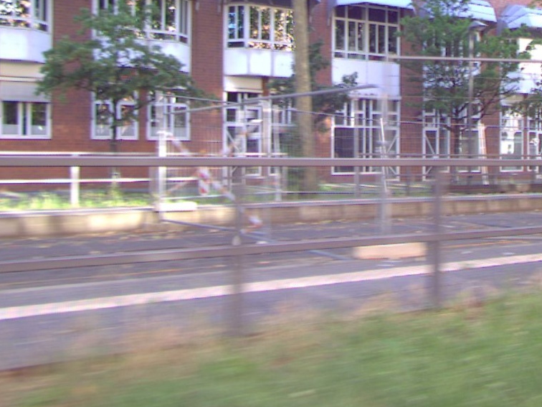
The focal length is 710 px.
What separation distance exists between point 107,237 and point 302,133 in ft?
23.3

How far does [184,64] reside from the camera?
29.9 meters

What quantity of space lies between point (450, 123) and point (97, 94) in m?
15.8

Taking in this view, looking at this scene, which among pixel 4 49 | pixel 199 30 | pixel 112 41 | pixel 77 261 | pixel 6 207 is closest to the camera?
pixel 77 261

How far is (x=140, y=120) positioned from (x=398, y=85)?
520 inches

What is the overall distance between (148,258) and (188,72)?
1775 centimetres

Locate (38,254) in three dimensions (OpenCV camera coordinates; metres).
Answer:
(-2.89, 0.59, 9.35)

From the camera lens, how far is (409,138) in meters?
35.5

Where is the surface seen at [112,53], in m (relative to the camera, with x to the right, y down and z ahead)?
(-5.17, -4.80, 23.72)

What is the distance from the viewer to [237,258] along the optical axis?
899 centimetres

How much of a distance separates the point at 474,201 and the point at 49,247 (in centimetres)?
977

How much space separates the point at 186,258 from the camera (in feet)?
29.4

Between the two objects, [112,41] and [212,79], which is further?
[212,79]

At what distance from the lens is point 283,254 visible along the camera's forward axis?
30.2 feet

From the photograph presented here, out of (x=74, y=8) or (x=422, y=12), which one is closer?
(x=74, y=8)

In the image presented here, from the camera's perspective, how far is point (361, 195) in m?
14.7

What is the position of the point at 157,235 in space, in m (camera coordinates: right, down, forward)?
(-1.69, 0.45, 11.05)

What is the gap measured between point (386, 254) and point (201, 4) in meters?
25.2

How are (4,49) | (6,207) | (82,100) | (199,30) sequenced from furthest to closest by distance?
(199,30), (82,100), (4,49), (6,207)

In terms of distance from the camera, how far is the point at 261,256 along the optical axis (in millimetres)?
9156

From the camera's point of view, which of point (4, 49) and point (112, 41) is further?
point (4, 49)

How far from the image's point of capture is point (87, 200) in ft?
45.1

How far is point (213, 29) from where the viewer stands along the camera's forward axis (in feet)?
99.6
